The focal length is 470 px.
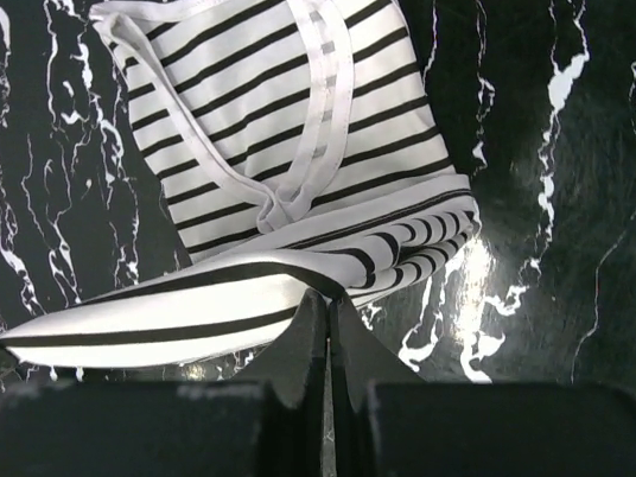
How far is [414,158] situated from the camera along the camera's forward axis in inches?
10.06

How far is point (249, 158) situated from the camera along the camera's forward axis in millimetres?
289

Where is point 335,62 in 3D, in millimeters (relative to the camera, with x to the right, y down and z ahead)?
(9, -96, 253)

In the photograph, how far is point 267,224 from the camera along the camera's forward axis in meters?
0.292

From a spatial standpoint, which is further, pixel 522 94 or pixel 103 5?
pixel 103 5

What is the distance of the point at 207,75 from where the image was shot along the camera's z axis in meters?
0.282

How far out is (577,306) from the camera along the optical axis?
0.260m

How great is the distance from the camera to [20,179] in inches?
14.73

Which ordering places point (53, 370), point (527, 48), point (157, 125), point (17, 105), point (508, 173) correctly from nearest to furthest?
1. point (527, 48)
2. point (508, 173)
3. point (157, 125)
4. point (17, 105)
5. point (53, 370)

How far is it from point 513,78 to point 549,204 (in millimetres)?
70

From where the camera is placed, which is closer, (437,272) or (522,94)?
(522,94)

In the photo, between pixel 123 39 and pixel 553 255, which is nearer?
pixel 553 255

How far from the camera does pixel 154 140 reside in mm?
314

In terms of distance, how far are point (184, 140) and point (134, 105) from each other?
46 millimetres

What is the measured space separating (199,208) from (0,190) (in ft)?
0.639

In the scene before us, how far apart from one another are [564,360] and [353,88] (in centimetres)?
20.2

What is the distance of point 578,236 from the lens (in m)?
0.249

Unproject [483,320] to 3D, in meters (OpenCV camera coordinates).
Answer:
(0.102, 0.051, 0.282)

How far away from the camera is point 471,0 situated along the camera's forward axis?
0.232 m

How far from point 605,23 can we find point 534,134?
59 millimetres

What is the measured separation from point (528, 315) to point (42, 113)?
36.5 centimetres

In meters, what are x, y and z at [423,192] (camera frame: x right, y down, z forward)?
(0.055, -0.024, 0.242)

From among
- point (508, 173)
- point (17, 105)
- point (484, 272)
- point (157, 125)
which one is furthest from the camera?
point (17, 105)
